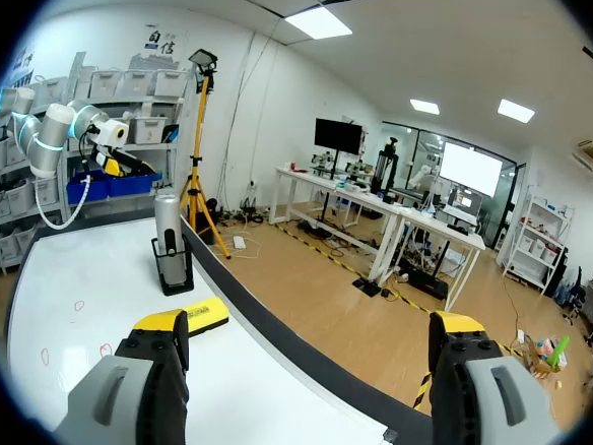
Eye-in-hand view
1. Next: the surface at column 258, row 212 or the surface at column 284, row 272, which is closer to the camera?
The surface at column 284, row 272.
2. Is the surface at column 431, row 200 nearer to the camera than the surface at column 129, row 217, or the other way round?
The surface at column 129, row 217.
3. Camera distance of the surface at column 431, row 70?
2.05 m.
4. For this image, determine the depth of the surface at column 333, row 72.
3.31 m.
